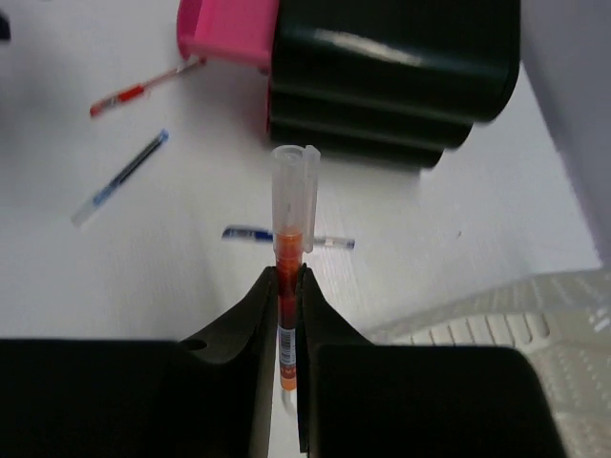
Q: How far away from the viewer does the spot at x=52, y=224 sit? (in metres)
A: 0.407 m
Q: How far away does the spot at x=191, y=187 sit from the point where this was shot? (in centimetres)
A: 43.0 cm
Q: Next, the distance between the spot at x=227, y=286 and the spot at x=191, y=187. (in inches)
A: 4.8 in
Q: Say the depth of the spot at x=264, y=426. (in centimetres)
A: 8.8 cm
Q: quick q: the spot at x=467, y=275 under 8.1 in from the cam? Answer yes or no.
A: no
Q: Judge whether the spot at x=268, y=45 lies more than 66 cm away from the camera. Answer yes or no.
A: no
